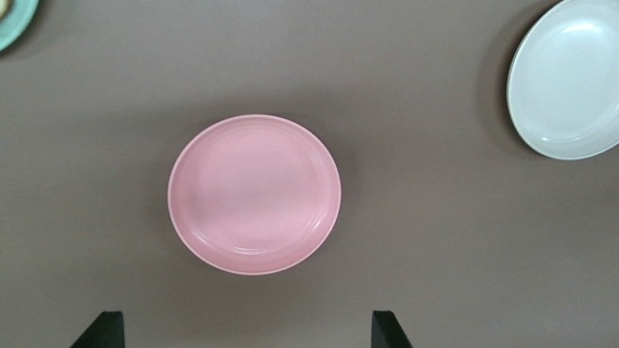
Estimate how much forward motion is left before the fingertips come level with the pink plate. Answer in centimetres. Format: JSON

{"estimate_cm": 34.3}

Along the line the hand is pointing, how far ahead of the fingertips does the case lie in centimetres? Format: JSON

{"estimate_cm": null}

